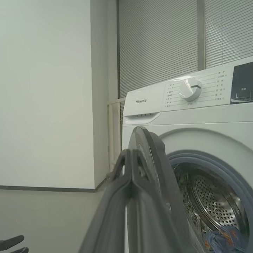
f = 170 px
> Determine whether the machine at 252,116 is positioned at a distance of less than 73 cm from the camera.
yep
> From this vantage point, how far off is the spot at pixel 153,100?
around 57.6 cm
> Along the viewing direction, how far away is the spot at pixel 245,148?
around 35.0 cm
